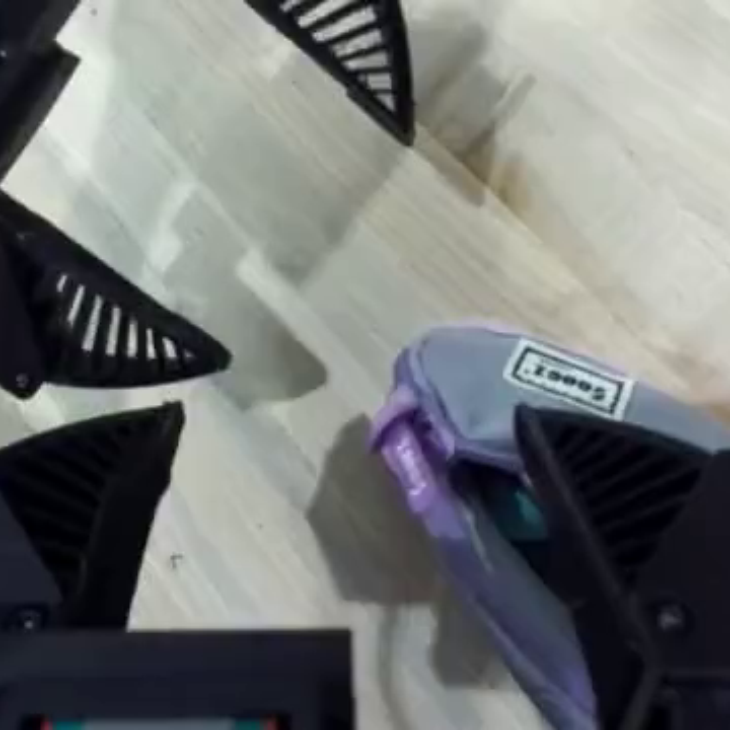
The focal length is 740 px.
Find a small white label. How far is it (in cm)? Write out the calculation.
Pixel: (542, 372)
Opposite edges: (511, 358), (628, 399)
Span in the image = √((628 − 511)² + (399 − 358)²) = 124 px
Actual span ≈ 3.9 cm
Distance from the camera = focal length × actual span / span in the image = 740 × 3.9 / 124 = 23.3 cm
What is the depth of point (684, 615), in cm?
10.5
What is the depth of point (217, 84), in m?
0.368
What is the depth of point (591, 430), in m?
0.157
